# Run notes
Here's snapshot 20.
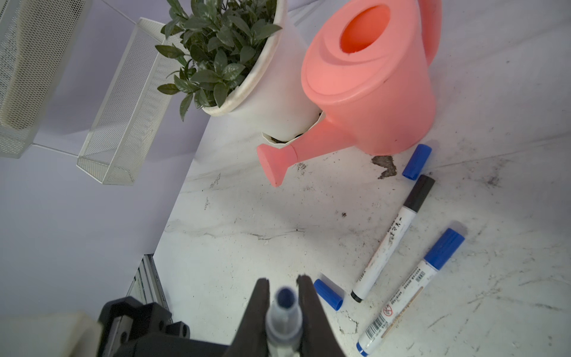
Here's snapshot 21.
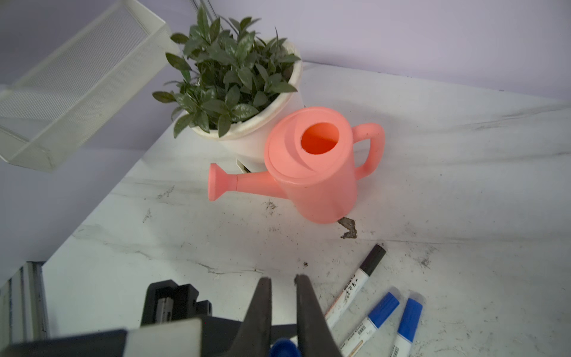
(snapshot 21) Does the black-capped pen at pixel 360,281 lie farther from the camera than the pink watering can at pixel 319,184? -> yep
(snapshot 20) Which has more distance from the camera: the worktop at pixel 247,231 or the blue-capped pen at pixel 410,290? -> the worktop
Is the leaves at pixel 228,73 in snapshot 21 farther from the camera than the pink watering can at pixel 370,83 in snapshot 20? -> yep
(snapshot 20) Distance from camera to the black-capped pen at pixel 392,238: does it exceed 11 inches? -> nope
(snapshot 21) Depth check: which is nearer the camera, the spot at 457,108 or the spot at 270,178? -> the spot at 270,178
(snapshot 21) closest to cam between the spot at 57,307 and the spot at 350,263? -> the spot at 350,263
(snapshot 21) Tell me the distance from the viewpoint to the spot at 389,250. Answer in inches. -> ~9.5 inches
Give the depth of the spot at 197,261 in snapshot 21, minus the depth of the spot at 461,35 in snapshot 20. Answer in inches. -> 4.1 inches
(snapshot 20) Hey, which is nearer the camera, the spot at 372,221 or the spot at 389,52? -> the spot at 389,52
